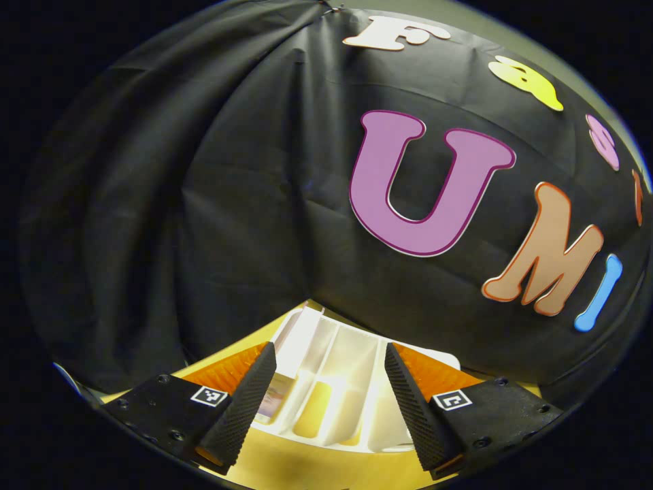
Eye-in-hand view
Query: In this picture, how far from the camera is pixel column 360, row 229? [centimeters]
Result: Roughly 48.3 centimeters from the viewpoint.
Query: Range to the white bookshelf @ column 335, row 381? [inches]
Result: Maybe 14.5 inches.
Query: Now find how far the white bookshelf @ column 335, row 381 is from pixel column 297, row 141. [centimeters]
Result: About 61.2 centimeters.
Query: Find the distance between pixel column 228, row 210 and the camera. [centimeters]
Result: 49.9 centimeters or so.
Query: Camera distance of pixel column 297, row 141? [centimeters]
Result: Looks like 46.0 centimeters.
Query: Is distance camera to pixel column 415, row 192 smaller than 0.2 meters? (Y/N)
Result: N
